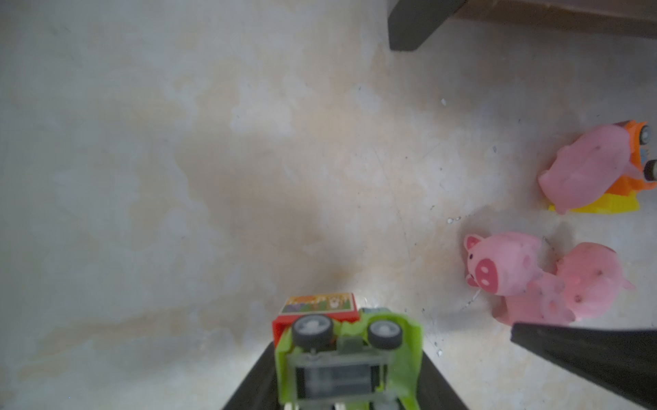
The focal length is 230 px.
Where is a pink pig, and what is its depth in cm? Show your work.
Pixel: (592, 163)
Edges: (575, 141), (601, 196)
Span in the image = √((601 - 575)² + (196 - 141)²) = 61 px
True span ≈ 3.4 cm
Distance = focal length × true span / span in the image = 230 × 3.4 / 61 = 12.8 cm
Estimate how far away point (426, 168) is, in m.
0.128
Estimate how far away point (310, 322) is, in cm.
7.6
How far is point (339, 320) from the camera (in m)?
0.081
